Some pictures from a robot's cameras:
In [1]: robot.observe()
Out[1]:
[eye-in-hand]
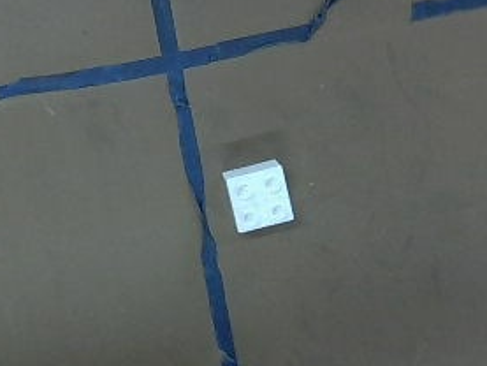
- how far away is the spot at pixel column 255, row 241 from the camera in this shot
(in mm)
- About 484 mm.
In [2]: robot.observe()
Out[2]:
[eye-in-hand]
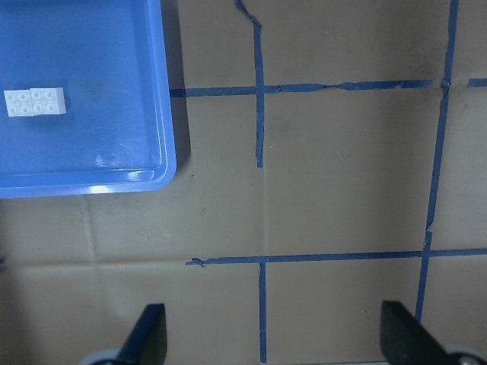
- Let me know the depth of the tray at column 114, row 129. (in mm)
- About 464 mm.
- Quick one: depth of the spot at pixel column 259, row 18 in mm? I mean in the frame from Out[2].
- About 429 mm.
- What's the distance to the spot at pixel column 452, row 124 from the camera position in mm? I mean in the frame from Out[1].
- About 484 mm.
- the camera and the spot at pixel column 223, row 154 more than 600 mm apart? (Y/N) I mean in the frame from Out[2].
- N.
